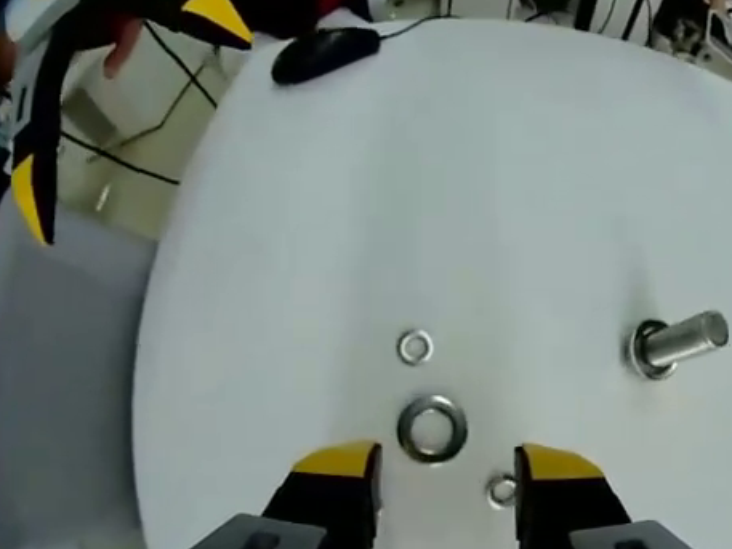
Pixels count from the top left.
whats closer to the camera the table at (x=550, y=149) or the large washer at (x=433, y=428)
the large washer
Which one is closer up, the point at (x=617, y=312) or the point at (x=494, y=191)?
the point at (x=617, y=312)
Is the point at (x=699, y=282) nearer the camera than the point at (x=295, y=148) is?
yes
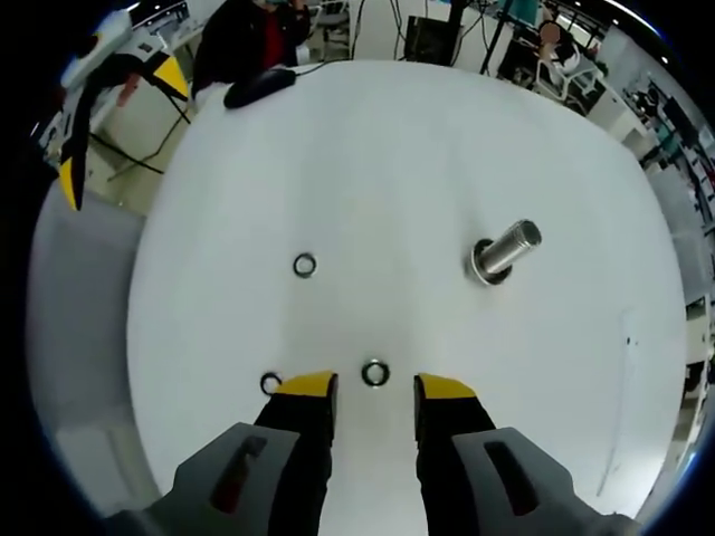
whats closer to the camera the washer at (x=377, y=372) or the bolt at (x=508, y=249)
the bolt
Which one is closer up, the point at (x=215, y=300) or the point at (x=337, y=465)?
the point at (x=337, y=465)
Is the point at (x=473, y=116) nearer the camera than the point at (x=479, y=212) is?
no
